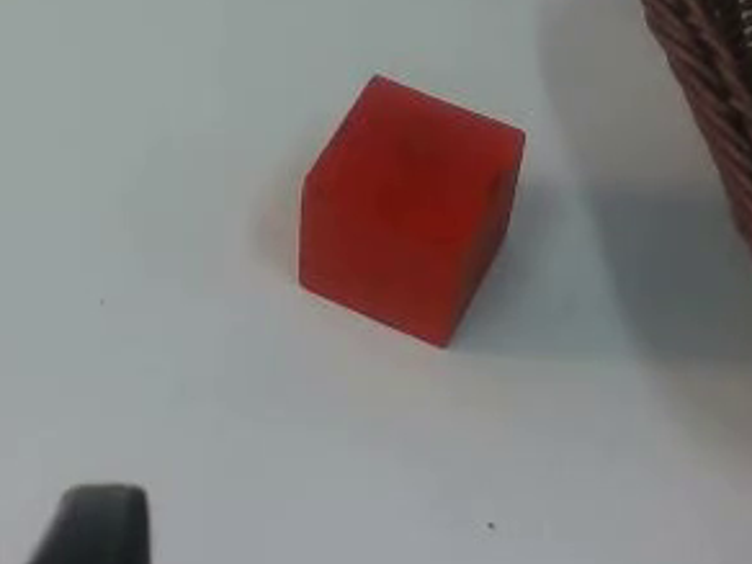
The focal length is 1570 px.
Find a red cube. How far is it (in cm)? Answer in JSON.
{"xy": [408, 191], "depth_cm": 43.8}
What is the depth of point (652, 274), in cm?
47.6
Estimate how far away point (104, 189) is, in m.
0.502
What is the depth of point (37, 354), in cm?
46.3
